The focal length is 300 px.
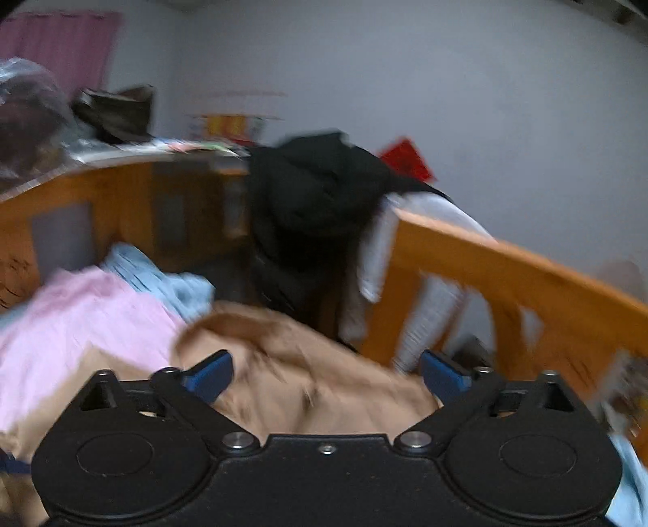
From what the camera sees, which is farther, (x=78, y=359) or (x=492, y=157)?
(x=492, y=157)

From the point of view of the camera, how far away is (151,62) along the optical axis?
81.44 inches

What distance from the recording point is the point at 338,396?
0.25 m

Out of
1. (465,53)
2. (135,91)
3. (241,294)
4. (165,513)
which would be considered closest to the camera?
(165,513)

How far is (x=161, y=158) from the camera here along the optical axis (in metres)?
0.47

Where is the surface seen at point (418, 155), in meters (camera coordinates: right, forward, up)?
(0.564, 1.708, 0.786)

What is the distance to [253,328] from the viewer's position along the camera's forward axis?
0.34 metres

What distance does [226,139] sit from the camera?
2.30 meters

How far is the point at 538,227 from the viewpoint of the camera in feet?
4.82

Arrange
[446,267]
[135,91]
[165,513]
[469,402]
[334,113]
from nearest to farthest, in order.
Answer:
[165,513] → [469,402] → [446,267] → [135,91] → [334,113]

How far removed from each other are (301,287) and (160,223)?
1.178 feet

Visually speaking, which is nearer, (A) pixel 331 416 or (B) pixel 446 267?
(A) pixel 331 416

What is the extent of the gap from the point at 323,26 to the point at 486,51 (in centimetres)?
117.2

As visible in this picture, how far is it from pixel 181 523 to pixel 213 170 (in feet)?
2.63

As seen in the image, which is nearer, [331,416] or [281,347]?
[331,416]

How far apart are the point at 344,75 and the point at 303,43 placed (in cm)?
48.6

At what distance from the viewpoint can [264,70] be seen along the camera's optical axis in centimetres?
195.8

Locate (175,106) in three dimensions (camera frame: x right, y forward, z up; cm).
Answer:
(-157.1, 243.7, 181.5)

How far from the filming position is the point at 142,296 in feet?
1.38

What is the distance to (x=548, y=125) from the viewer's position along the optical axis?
1.23 meters

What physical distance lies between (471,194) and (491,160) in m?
0.25

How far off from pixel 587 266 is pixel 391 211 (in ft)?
5.31

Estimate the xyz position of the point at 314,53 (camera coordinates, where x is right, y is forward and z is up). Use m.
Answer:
(-0.103, 1.746, 1.668)
